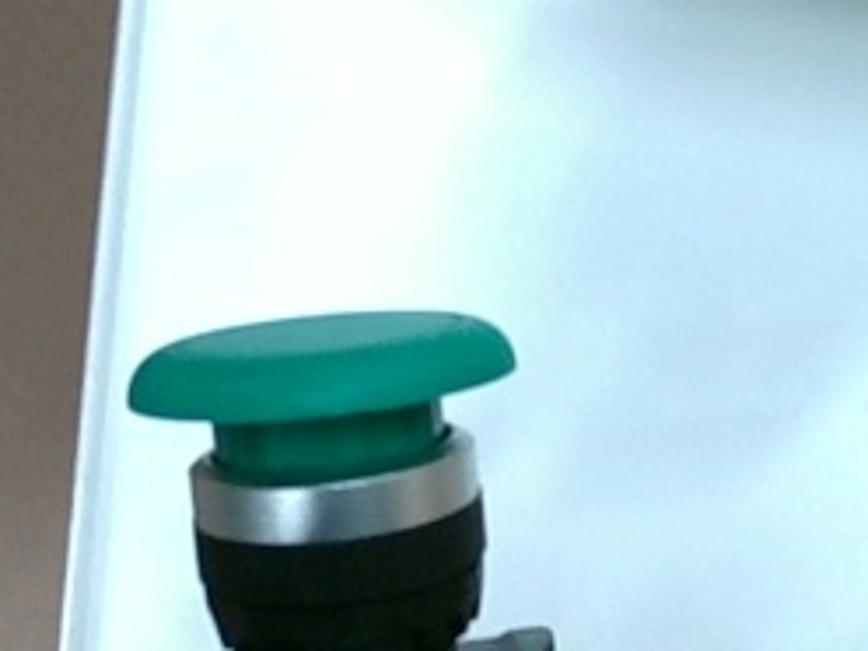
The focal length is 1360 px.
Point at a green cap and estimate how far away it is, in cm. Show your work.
Pixel: (330, 397)
Opposite edges: (157, 416), (484, 383)
Size in pixels = sqrt((484 - 157)**2 + (416 - 383)**2) = 329 px
Actual size ~ 3.1 cm
Depth = focal length * actual size / size in pixels = 1360 * 3.1 / 329 = 12.8 cm
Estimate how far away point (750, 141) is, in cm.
27.4
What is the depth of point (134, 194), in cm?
26.6
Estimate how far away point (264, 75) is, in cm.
26.6
